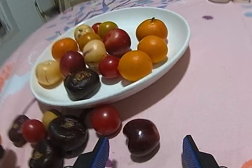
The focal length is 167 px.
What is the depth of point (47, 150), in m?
0.14
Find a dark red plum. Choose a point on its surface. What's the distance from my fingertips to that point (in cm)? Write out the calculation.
Where the fingertips would meet: at (147, 142), depth: about 12.9 cm
Dark red plum: at (141, 137), depth: about 12.8 cm
Ahead = object depth - fingertip depth = 12.8 - 12.9 = -0.1 cm
Right of the fingertips: about -0.5 cm
Down from the fingertips: about -0.5 cm
Distance = sqrt(ahead^2 + right^2 + down^2) = sqrt((-0.1)^2 + (-0.5)^2 + (-0.5)^2) = 0.7 cm
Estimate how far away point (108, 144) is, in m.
0.12
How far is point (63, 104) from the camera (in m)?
0.15
